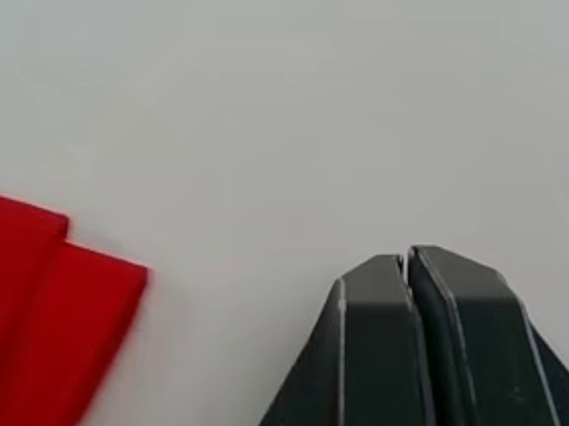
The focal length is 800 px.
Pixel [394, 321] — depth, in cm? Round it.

7

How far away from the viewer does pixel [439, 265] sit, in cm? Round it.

8

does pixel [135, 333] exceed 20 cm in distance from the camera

nope

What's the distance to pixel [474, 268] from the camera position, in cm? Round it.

8

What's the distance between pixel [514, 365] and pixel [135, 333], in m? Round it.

0.05

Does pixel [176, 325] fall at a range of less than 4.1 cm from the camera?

nope

